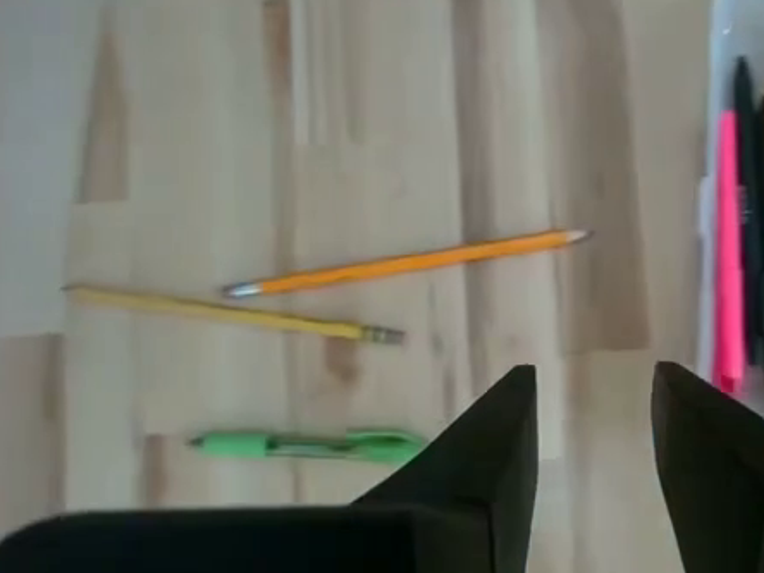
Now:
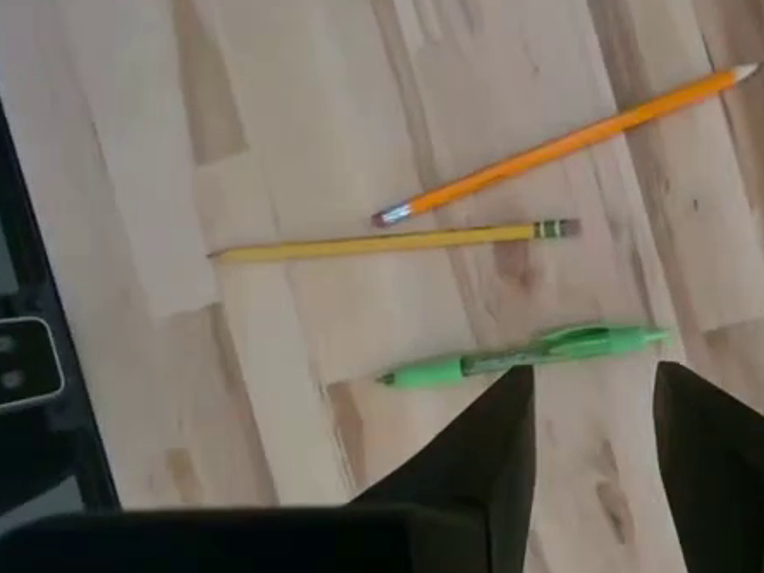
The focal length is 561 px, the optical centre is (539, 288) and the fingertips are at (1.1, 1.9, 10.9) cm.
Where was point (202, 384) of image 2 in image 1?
[21, 409]
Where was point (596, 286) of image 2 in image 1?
[408, 397]
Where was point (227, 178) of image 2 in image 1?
[99, 220]
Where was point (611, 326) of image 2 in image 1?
[413, 438]
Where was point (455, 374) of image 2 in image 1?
[258, 451]
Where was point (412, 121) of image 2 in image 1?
[281, 209]
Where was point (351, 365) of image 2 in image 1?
[170, 421]
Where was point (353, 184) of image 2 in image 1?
[212, 254]
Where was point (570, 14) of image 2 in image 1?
[441, 151]
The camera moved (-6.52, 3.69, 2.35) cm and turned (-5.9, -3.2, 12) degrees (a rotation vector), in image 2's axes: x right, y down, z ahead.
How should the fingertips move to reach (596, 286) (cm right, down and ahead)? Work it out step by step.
Same point in image 1: (408, 397)
Lens distortion: small
Corrected for the turn = (408, 397) rotated by (5.9, 3.2, -12) degrees = (461, 358)
Parallax in x = 461 − 596 = -135 px
Pixels from centre = 461 − 539 = -78 px
Depth = (focal length × move right − pixels from centre × move ahead) / parallax = (561 × (-6.52) − (-78) × 2.35) / (-135) = (-3657.72 − (-183.3)) / (-135) = -3474.42 / (-135) = 25.7 cm
Right of the camera = (x − centre x) × depth / focal length = (596 − 539) × 25.7 / 561 = 2.6 cm
Down from the camera = (y − centre y) × depth / focal length = (286 − 288) × 25.7 / 561 = -0.1 cm
Offset = (right, down, depth) − fingertips = (2.6, -0.1, 25.7) − (1.1, 1.9, 10.9) = (1.5, -2.0, 14.8) cm
Would closing now pinch that exact spot? no
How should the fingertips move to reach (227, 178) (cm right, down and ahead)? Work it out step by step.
Same point in image 1: (99, 220)
Lens distortion: small
Corrected for the turn = (99, 220) rotated by (5.9, 3.2, -12) degrees = (134, 253)
Parallax in x = 134 − 227 = -93 px
Pixels from centre = 134 − 539 = -405 px
Depth = (focal length × move right − pixels from centre × move ahead) / parallax = (561 × (-6.52) − (-405) × 2.35) / (-93) = (-3657.72 − (-951.75)) / (-93) = -2705.97 / (-93) = 29.1 cm
Right of the camera = (x − centre x) × depth / focal length = (227 − 539) × 29.1 / 561 = -16.2 cm
Down from the camera = (y − centre y) × depth / focal length = (178 − 288) × 29.1 / 561 = -5.7 cm
Offset = (right, down, depth) − fingertips = (-16.2, -5.7, 29.1) − (1.1, 1.9, 10.9) = (-17.3, -7.6, 18.2) cm
Would closing now pinch that exact spot? no
